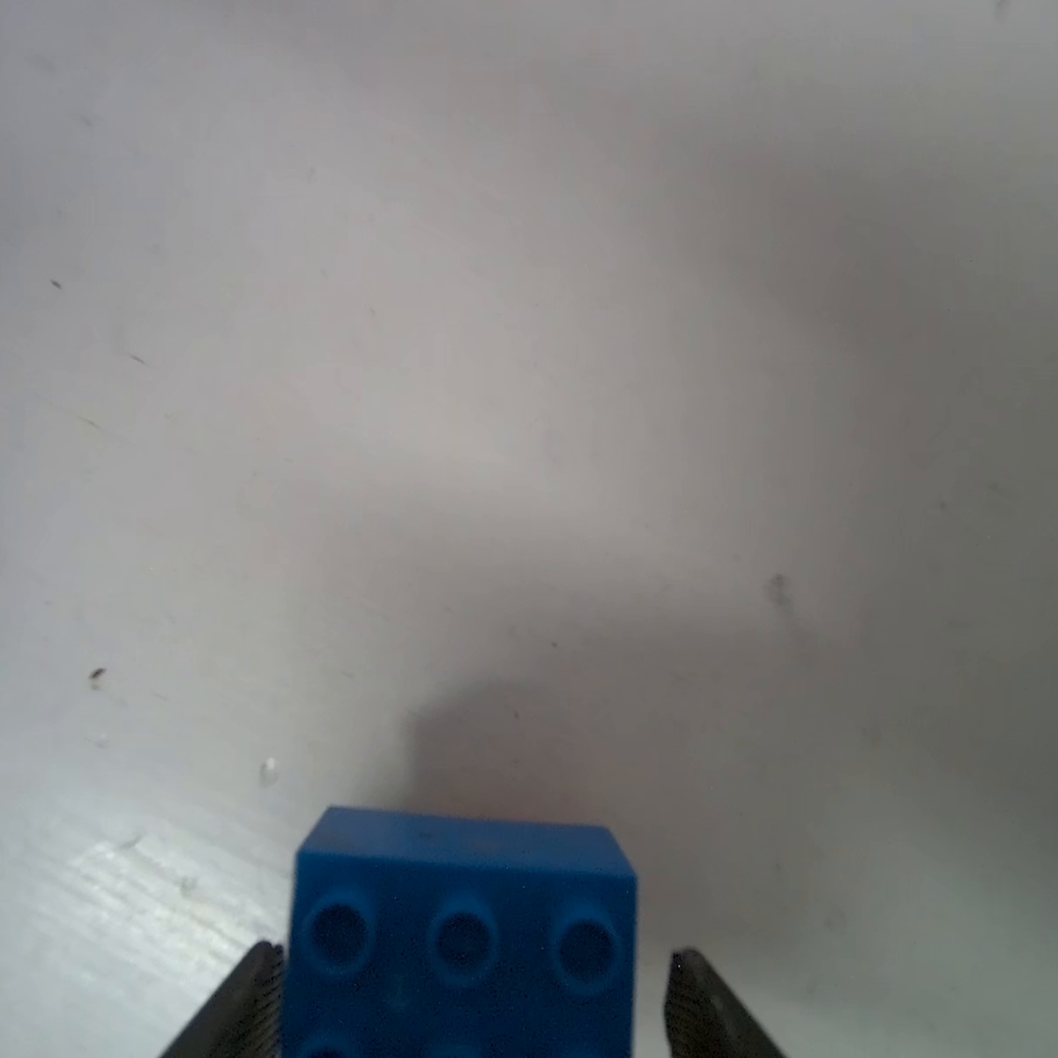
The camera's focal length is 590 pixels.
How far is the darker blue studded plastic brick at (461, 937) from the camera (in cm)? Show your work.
Physical size ~ 4.5 cm
Edge pixels: (291, 932), (634, 943)
Apparent size = sqrt((634 - 291)**2 + (943 - 932)**2) = 343 px
Distance = focal length * physical size / apparent size = 590 * 4.5 / 343 = 7.7 cm
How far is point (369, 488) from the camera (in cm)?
10.9
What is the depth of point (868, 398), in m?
0.112
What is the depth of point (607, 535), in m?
0.111
